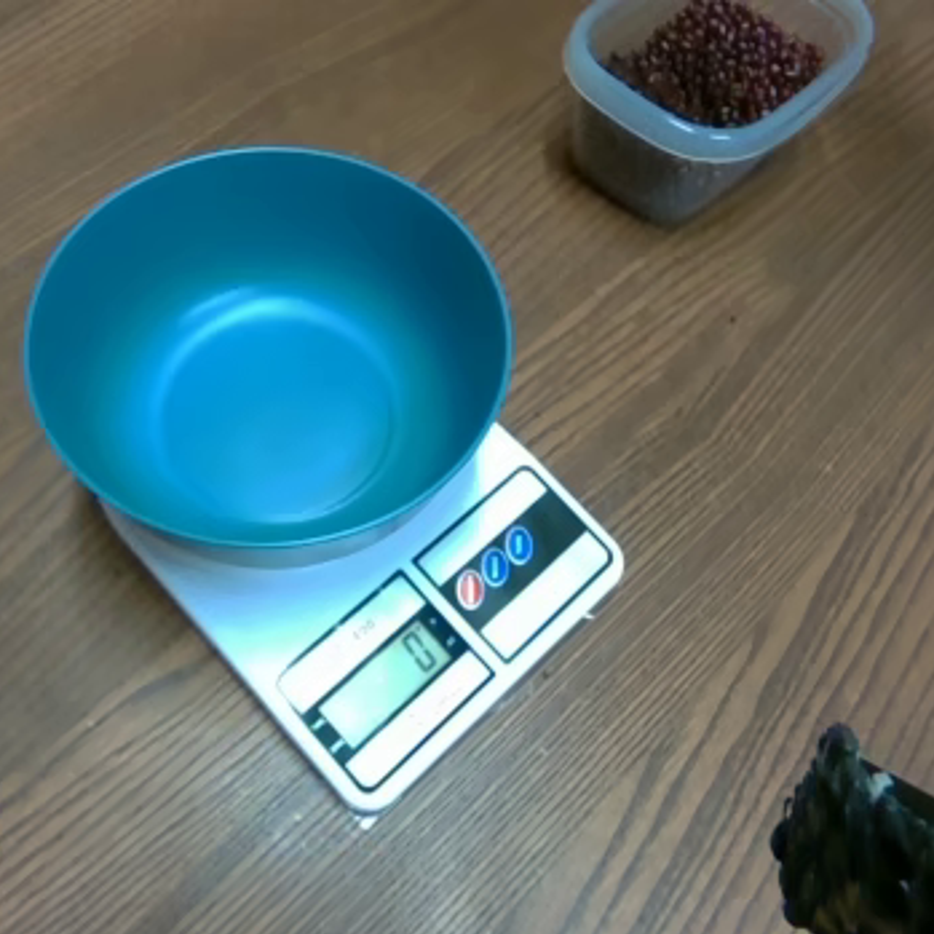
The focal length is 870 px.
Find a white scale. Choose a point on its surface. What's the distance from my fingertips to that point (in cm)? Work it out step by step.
Where the fingertips would meet: pixel (382, 791), depth ≈ 9.5 cm
White scale: pixel (378, 640), depth ≈ 33.8 cm
Forward = object depth − fingertip depth = 33.8 − 9.5 = 24.3 cm
Right of the fingertips ≈ -0.4 cm
Down from the fingertips ≈ 2.7 cm
Distance = √(forward² + right² + down²) = √(24.3² + (-0.4)² + 2.7²) = 24.5 cm
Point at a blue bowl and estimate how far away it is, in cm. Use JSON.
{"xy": [271, 322], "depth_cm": 37.5}
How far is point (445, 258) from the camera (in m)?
0.335
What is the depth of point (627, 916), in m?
0.317
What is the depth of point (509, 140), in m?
0.495
